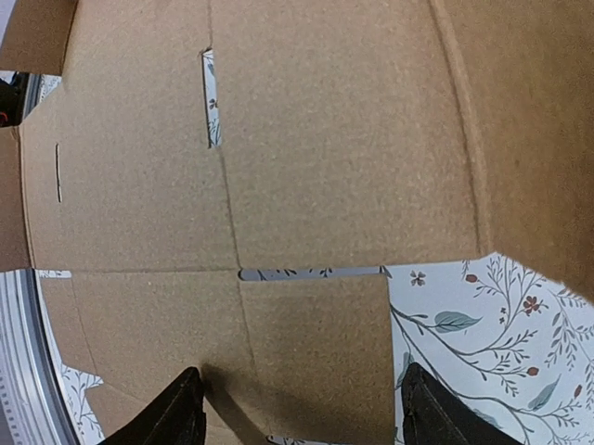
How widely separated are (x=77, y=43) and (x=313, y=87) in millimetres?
137

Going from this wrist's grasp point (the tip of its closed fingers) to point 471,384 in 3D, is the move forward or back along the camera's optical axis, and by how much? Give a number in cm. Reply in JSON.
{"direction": "forward", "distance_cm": 7.6}

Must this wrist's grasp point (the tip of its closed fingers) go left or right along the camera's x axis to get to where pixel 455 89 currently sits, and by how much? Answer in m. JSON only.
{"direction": "right", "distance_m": 0.028}

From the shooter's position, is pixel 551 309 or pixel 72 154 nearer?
pixel 72 154

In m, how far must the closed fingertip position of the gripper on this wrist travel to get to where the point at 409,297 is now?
0.12

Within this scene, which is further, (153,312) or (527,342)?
(527,342)

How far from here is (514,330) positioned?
0.17 meters

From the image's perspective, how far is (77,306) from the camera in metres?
0.12

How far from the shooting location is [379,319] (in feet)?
0.21

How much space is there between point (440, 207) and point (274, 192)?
3.4cm

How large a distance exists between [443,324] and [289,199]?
0.551 feet

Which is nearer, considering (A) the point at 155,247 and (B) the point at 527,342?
(A) the point at 155,247

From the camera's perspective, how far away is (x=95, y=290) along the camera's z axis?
10.5 centimetres

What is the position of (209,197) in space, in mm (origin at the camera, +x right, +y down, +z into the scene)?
(-22, -6, 76)

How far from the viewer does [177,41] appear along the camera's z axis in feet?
0.26

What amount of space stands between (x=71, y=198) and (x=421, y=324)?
206 mm

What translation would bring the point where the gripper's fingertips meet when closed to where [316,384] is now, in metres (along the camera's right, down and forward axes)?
(0.003, -0.012, -0.021)

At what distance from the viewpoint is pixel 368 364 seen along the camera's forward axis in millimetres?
67

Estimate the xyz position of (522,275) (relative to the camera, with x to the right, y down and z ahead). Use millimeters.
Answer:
(155, 38, 179)

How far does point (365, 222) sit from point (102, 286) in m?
0.10

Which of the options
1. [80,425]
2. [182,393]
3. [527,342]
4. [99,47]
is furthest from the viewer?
[80,425]

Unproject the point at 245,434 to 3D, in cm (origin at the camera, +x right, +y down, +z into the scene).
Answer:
(-1.7, 6.8, 8.5)

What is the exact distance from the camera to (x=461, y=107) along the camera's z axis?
0.164 ft

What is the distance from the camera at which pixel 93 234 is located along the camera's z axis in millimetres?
101

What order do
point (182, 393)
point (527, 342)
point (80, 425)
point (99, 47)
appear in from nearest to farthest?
point (182, 393), point (99, 47), point (527, 342), point (80, 425)

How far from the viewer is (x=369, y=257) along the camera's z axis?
0.06 metres

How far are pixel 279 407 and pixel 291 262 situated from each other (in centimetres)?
4.4
